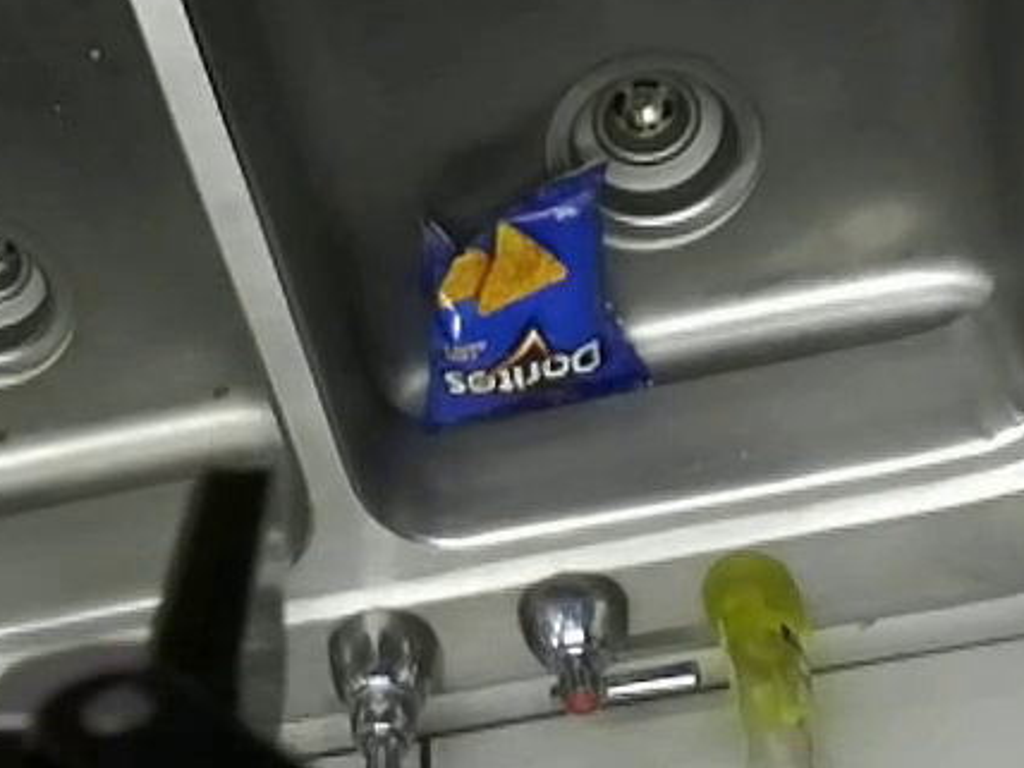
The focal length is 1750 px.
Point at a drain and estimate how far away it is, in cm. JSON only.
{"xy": [654, 118], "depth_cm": 86.5}
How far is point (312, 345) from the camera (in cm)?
83.1
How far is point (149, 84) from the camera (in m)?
0.84
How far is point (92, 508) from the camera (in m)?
0.95
